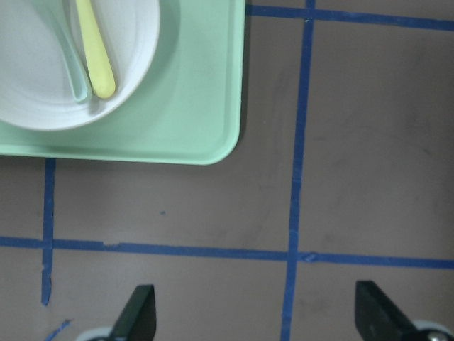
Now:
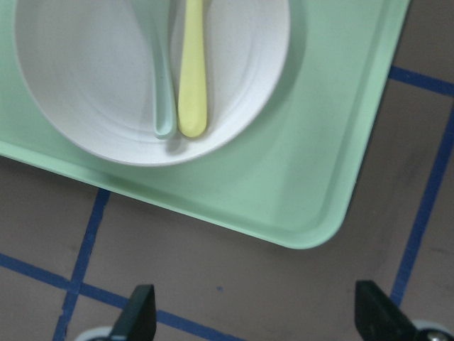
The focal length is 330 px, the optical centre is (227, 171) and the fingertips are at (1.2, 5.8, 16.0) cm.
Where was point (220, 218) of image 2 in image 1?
[147, 156]
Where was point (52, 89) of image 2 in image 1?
out of view
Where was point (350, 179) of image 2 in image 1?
[237, 100]
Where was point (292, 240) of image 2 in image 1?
[208, 158]
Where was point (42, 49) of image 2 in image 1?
out of view
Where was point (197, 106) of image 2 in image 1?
[104, 72]
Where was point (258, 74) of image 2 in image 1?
[146, 36]
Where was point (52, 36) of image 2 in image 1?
out of view
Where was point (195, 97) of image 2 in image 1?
[100, 65]
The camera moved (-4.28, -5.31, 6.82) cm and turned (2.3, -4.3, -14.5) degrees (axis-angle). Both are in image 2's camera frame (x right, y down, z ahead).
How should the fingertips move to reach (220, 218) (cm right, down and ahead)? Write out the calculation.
Same point in image 1: (147, 156)
Lens distortion: small
With the camera's turn undone = (147, 156) rotated by (-2.3, 4.3, 14.5) degrees = (177, 153)
Shift in y = 153 - 218 = -65 px
Pixels from centre = 153 - 171 = -18 px
Depth = (focal length * move down - pixels from centre * move ahead) / shift = (330 * (-5.31) - (-18) * 6.82) / (-65) = (-1752.3 - (-122.76)) / (-65) = -1629.54 / (-65) = 25.1 cm
Right of the camera = (x - centre x) * depth / focal length = (220 - 227) * 25.1 / 330 = -0.5 cm
Down from the camera = (y - centre y) * depth / focal length = (218 - 171) * 25.1 / 330 = 3.6 cm
From the fingertips = (right, down, depth) - fingertips = (-0.5, 3.6, 25.1) - (1.2, 5.8, 16.0) = (-1.7, -2.2, 9.1) cm
Between the fingers? no
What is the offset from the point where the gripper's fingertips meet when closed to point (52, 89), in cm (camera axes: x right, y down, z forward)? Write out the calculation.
Same point in image 1: out of view, so can't triangulate
Depth by eye: about 24.5 cm
Right of the camera = (x - centre x) * depth / focal length = (52 - 227) * 24.5 / 330 = -13.0 cm
Down from the camera = (y - centre y) * depth / focal length = (89 - 171) * 24.5 / 330 = -6.1 cm
From the fingertips = (right, down, depth) - fingertips = (-13.0, -6.1, 24.5) - (1.2, 5.8, 16.0) = (-14.2, -11.9, 8.5) cm
Between the fingers? no
